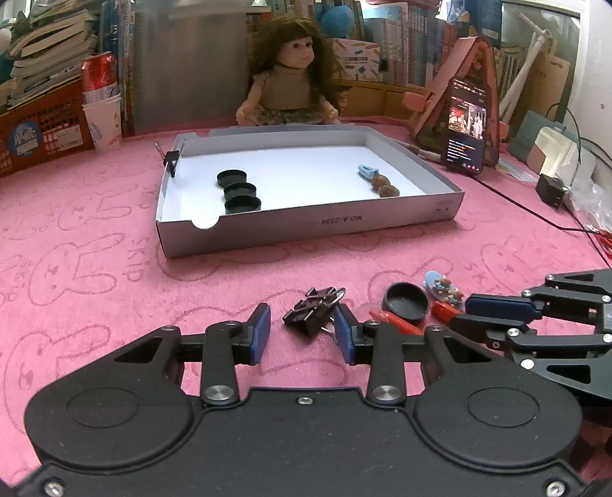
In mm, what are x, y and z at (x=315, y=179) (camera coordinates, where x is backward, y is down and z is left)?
(-338, -74, -12)

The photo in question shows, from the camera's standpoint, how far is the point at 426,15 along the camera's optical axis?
516 mm

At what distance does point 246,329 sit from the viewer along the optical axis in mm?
107

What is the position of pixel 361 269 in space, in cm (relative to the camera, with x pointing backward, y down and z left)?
(-22.4, 2.3, -4.4)

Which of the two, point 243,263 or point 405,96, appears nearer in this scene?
point 243,263

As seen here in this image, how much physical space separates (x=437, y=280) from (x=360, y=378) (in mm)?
99

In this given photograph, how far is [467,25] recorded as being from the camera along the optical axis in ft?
1.72

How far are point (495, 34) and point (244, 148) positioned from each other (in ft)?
2.64

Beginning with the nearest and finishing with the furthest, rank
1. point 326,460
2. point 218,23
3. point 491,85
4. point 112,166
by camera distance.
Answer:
1. point 326,460
2. point 112,166
3. point 491,85
4. point 218,23

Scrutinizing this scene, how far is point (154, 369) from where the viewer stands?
0.213ft

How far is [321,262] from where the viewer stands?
0.739ft

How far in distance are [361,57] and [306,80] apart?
18.2 cm

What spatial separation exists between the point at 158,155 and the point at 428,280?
400 millimetres

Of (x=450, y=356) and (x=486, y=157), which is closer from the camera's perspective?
(x=450, y=356)

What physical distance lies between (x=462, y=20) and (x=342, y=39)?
40.5 centimetres

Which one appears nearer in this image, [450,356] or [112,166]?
[450,356]

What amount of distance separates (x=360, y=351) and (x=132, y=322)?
151 mm

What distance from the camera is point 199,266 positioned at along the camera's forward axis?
21.0cm

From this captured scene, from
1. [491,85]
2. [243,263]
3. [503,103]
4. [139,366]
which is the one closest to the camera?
[139,366]

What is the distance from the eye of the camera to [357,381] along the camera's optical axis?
14.9 cm

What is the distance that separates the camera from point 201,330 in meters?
0.17

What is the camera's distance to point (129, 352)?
7.4 centimetres

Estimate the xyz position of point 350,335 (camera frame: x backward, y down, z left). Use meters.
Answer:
(-0.108, 0.037, -0.018)
